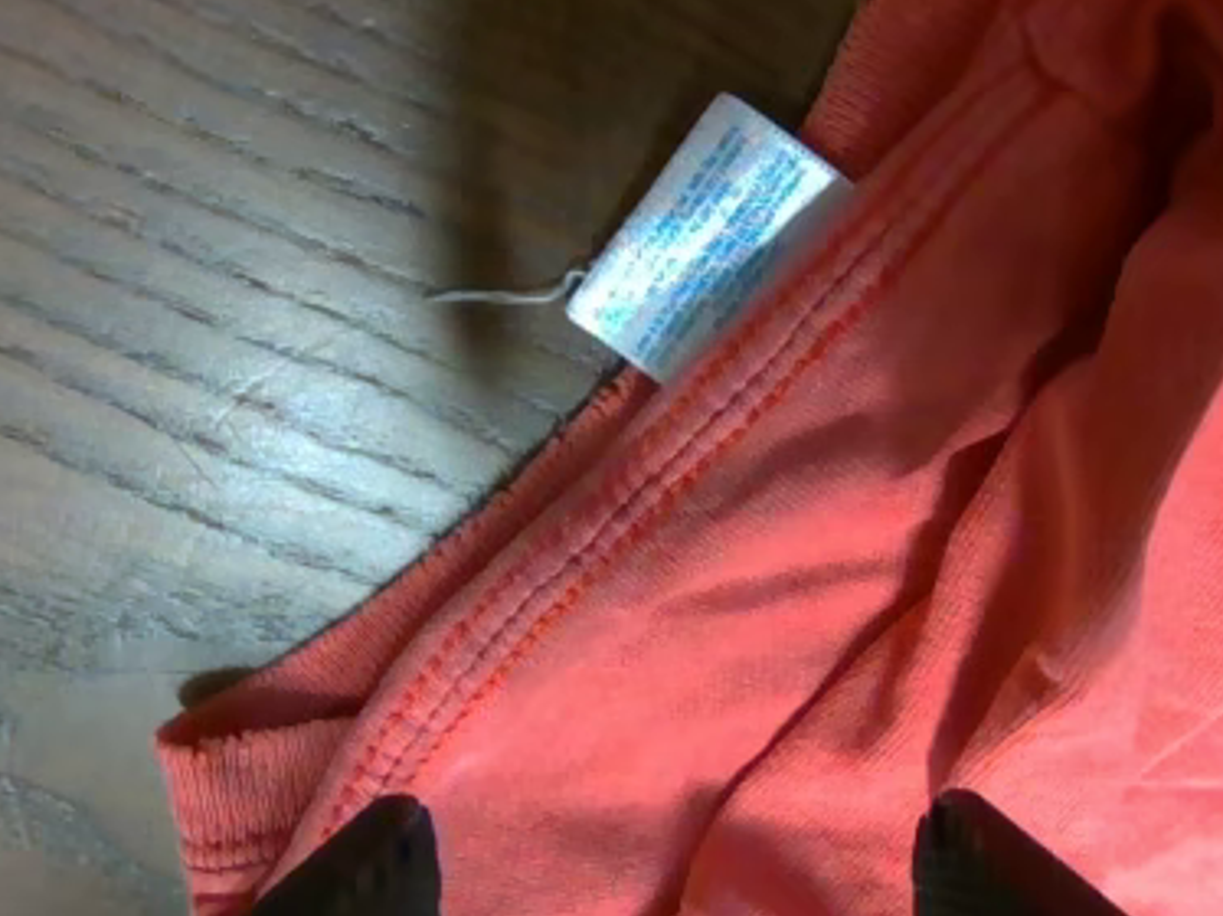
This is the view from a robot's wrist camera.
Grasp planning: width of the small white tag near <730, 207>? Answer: That'd be about 0.7in.
